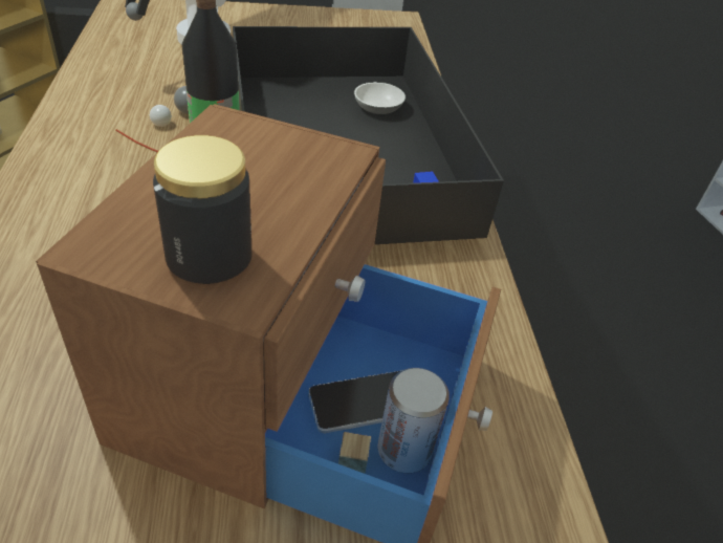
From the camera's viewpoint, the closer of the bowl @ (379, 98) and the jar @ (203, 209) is the jar.
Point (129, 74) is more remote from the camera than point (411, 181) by 0.2 m.
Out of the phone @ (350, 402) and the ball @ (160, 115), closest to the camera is the phone.
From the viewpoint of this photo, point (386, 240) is 1.1 m away.
